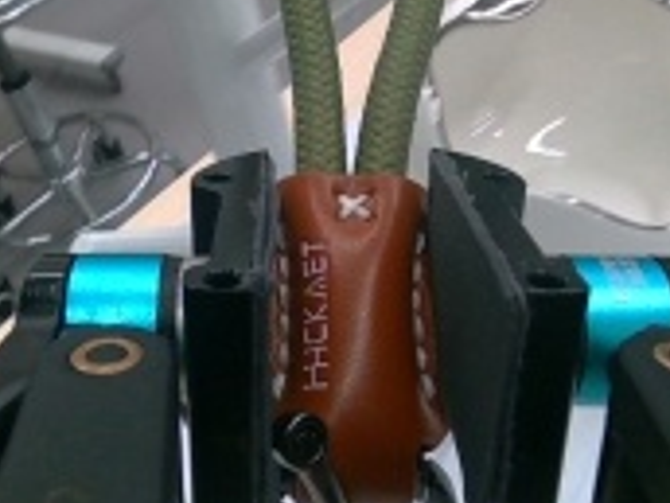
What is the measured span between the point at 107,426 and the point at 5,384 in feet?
0.062

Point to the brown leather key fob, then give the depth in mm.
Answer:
[352,317], 97 mm

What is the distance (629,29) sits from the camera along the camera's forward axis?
34.4 centimetres

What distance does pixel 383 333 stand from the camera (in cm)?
9.8

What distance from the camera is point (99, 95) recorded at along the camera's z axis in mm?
1681

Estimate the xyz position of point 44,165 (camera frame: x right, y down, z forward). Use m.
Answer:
(-0.455, -0.134, 1.289)

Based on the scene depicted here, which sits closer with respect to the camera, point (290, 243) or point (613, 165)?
point (290, 243)

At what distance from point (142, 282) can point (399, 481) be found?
0.117 ft

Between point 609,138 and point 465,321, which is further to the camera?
point 609,138

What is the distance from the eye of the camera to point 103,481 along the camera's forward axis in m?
0.060

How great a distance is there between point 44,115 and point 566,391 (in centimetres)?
127.2

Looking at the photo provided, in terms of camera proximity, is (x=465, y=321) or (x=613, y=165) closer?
(x=465, y=321)

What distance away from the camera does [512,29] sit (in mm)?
344

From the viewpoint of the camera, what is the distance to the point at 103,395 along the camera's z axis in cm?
6.9

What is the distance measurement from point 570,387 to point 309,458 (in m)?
0.029

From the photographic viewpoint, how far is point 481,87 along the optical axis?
356mm

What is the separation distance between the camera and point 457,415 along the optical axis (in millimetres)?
94

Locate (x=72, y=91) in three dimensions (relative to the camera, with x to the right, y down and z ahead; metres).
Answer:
(-0.547, -0.332, 1.710)
